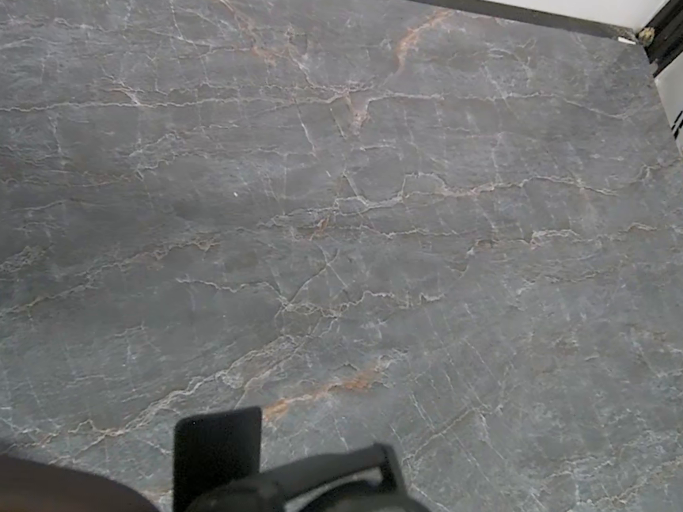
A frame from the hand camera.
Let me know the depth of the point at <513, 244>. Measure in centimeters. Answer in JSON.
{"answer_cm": 34.4}

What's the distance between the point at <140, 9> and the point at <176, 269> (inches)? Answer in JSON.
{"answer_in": 6.5}

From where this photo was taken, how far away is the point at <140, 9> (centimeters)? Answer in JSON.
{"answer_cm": 34.1}

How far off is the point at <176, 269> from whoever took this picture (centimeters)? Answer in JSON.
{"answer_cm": 28.0}

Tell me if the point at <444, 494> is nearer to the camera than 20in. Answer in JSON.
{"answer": true}

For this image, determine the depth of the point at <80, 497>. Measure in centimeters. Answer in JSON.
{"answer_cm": 9.7}

